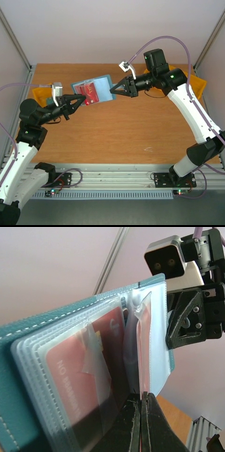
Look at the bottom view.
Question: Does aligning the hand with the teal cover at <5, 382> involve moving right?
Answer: no

